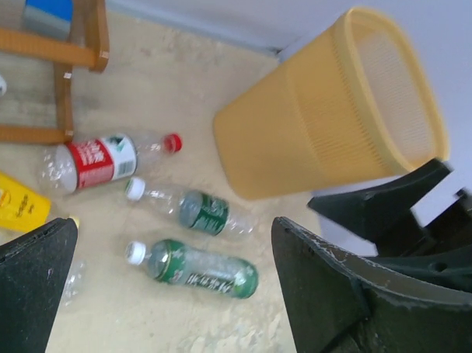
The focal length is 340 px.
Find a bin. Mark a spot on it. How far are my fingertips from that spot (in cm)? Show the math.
Where the fingertips would meet: pixel (172, 224), depth ≈ 14.8 cm
Bin: pixel (322, 120), depth ≈ 46.0 cm
Ahead = object depth - fingertip depth = 46.0 - 14.8 = 31.2 cm
Right of the fingertips ≈ 19.1 cm
Down from the fingertips ≈ -9.2 cm
Total distance = √(ahead² + right² + down²) = √(31.2² + 19.1² + (-9.2)²) = 37.7 cm
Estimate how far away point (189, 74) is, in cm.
66.6
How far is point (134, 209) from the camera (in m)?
0.516
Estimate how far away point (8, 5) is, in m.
0.367
